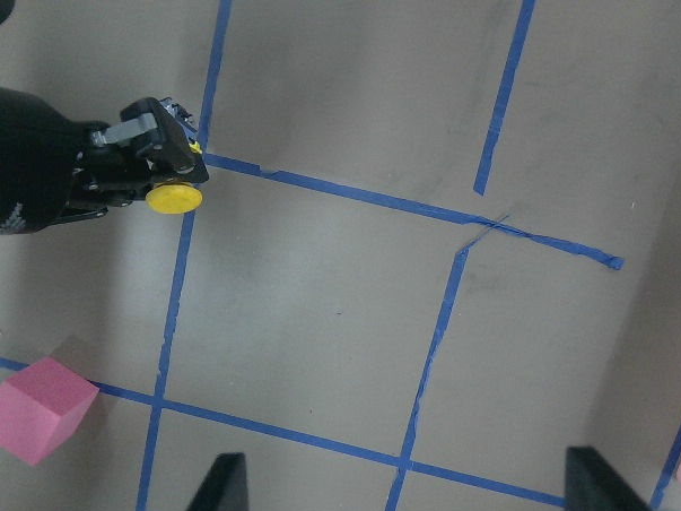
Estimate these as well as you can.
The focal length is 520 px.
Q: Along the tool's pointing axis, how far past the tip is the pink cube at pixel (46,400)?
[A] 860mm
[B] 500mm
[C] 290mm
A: [C]
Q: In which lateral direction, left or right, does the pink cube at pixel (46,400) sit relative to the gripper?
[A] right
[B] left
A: [B]
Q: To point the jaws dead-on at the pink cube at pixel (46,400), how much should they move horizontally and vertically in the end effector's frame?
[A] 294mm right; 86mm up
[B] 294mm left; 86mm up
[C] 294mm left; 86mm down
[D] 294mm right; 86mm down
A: [C]
